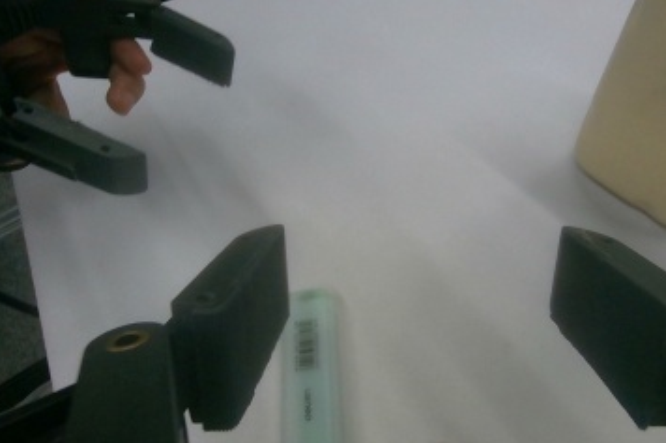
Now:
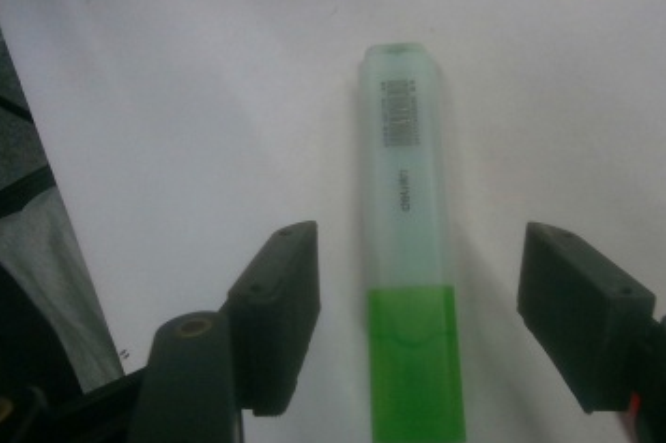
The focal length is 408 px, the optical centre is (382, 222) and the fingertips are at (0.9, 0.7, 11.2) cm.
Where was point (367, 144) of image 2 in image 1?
[285, 368]
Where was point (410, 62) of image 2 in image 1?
[315, 306]
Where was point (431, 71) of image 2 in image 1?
[330, 308]
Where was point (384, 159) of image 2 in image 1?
[294, 380]
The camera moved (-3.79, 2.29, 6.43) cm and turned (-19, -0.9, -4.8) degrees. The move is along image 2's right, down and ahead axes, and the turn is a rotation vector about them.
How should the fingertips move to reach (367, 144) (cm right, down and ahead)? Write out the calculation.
Match in image 1: (285, 368)
Lens distortion: small
Without the rotation = (285, 368) rotated by (19, 0.9, 4.8) degrees = (291, 219)
Parallax in x = 291 − 367 = -76 px
Pixels from centre = 291 − 382 = -91 px
Depth = (focal length × move right − pixels from centre × move ahead) ÷ parallax = (408 × (-3.79) − (-91) × 6.43) ÷ (-76) = (-1546.32 − (-585.13)) ÷ (-76) = -961.19 ÷ (-76) = 12.6 cm
Right of the camera = (x − centre x) × depth ÷ focal length = (367 − 382) × 12.6 ÷ 408 = -0.5 cm
Down from the camera = (y − centre y) × depth ÷ focal length = (144 − 222) × 12.6 ÷ 408 = -2.4 cm
From the fingertips = (right, down, depth) − fingertips = (-0.5, -2.4, 12.6) − (0.9, 0.7, 11.2) = (-1.4, -3.1, 1.4) cm
Would the fingertips close on that exact spot? no
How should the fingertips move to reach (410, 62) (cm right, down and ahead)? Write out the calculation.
Match in image 1: (315, 306)
Lens distortion: small
Without the rotation = (315, 306) rotated by (19, 0.9, 4.8) degrees = (321, 164)
Parallax in y = 164 − 62 = 102 px
Pixels from centre = 164 − 222 = -58 px
Depth = (focal length × move down − pixels from centre × move ahead) ÷ parallax = (408 × 2.29 − (-58) × 6.43) ÷ 102 = (934.32 − (-372.94)) ÷ 102 = 1307.26 ÷ 102 = 12.8 cm
Right of the camera = (x − centre x) × depth ÷ focal length = (410 − 382) × 12.8 ÷ 408 = 0.9 cm
Down from the camera = (y − centre y) × depth ÷ focal length = (62 − 222) × 12.8 ÷ 408 = -5.0 cm
From the fingertips = (right, down, depth) − fingertips = (0.9, -5.0, 12.8) − (0.9, 0.7, 11.2) = (0.0, -5.7, 1.6) cm
Would the fingertips close on that exact spot? no
